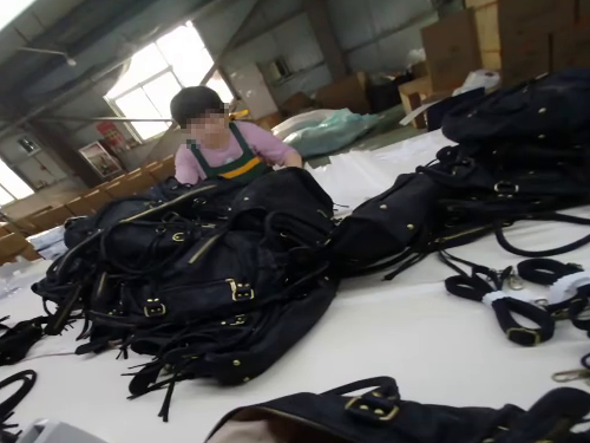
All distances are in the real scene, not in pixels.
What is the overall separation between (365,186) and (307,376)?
2.835 ft

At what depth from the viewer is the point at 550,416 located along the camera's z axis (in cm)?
22.1

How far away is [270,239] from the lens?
2.268 feet

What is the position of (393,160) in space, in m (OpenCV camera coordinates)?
(0.318, -0.252, 1.397)

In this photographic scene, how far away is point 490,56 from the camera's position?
413.5 cm

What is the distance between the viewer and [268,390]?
1.472ft

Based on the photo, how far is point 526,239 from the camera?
62.7cm

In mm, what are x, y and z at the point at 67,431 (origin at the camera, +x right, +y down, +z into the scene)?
(-304, 364, 393)

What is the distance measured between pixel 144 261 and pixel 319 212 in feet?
1.475

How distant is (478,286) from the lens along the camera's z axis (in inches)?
21.30

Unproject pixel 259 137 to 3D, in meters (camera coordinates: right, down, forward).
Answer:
(-0.160, -0.442, 1.671)

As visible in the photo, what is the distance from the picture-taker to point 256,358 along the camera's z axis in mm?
468

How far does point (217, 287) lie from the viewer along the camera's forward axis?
613 millimetres

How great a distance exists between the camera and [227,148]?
161.0 centimetres

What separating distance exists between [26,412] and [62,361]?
18.3 centimetres
